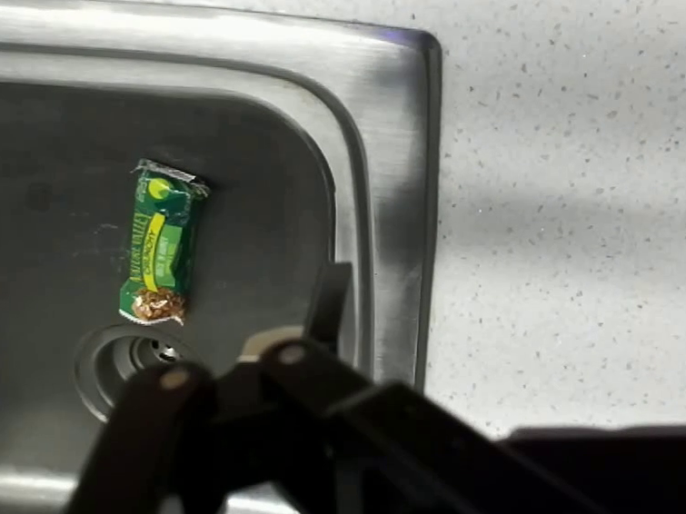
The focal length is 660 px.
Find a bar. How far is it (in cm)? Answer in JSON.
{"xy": [163, 242], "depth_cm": 45.5}
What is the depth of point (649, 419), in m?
0.361
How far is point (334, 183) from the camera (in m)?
0.318
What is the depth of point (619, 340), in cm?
34.1
